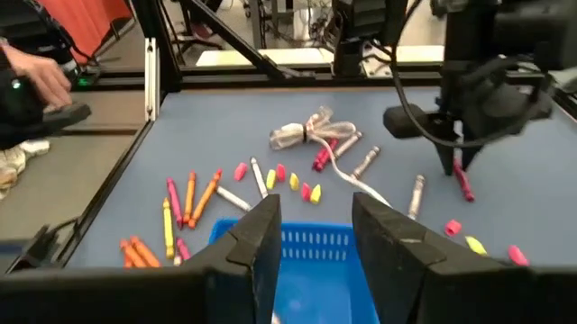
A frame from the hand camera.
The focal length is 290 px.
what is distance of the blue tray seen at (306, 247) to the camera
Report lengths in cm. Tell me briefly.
Along the camera's viewing axis, the blue tray seen at (306, 247) is 30.6cm out.

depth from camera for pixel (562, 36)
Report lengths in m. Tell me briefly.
In this image, the depth of pixel (562, 36) is roughly 0.236m.

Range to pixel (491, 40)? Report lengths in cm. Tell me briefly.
In this image, the depth of pixel (491, 40) is roughly 28.5cm.

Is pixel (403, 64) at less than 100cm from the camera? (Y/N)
Y

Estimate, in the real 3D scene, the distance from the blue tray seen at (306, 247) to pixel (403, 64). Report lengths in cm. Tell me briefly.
The straight-line distance between the blue tray seen at (306, 247) and pixel (403, 64) is 46.7cm.

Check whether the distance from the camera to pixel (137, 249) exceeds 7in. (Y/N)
Y

